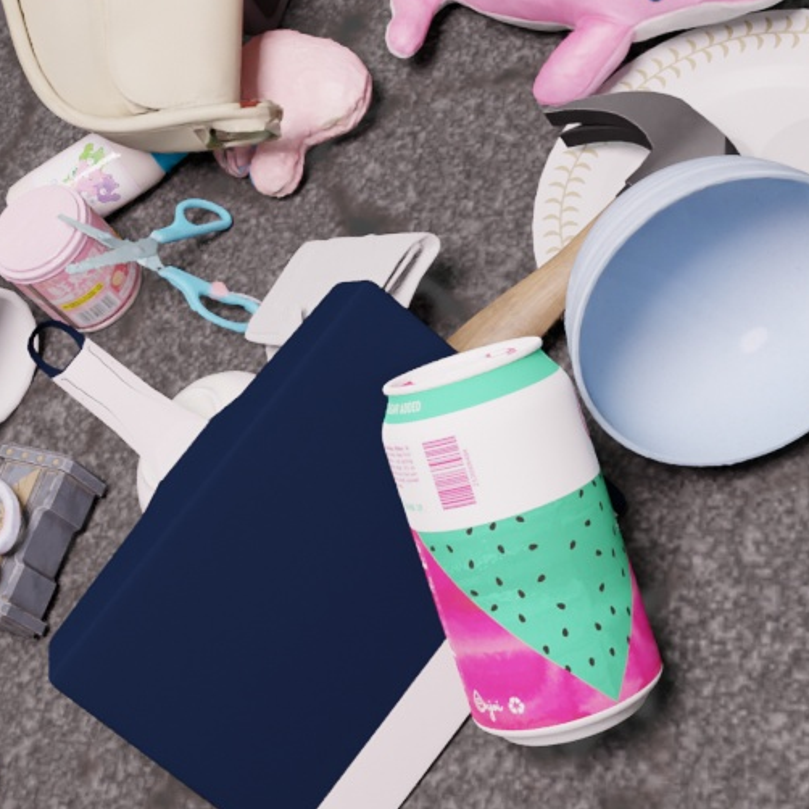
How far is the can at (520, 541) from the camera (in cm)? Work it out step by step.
Edge pixels: (458, 354), (584, 738)
True span parallel to the image plane ~ 18.1 cm
Span in the image = sqrt((584 - 458)**2 + (738 - 354)**2) = 404 px
Focal length ~ 1480 px
Distance from the camera = focal length * true span / span in the image = 1480 * 18.1 / 404 = 66.3 cm
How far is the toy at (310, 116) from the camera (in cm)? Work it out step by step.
Edge pixels: (316, 37), (273, 198)
True span parallel to the image plane ~ 10.4 cm
Span in the image = sqrt((316 - 273)**2 + (198 - 37)**2) = 167 px
Distance from the camera = focal length * true span / span in the image = 1480 * 10.4 / 167 = 92.2 cm
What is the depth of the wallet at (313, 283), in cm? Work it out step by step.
Edge pixels: (249, 320), (440, 250)
True span parallel to the image plane ~ 11.3 cm
Span in the image = sqrt((440 - 249)**2 + (320 - 250)**2) = 203 px
Distance from the camera = focal length * true span / span in the image = 1480 * 11.3 / 203 = 82.4 cm
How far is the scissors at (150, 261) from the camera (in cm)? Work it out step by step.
Edge pixels: (66, 266), (246, 329)
True span parallel to the image plane ~ 11.4 cm
Span in the image = sqrt((246 - 66)**2 + (329 - 266)**2) = 191 px
Distance from the camera = focal length * true span / span in the image = 1480 * 11.4 / 191 = 88.3 cm
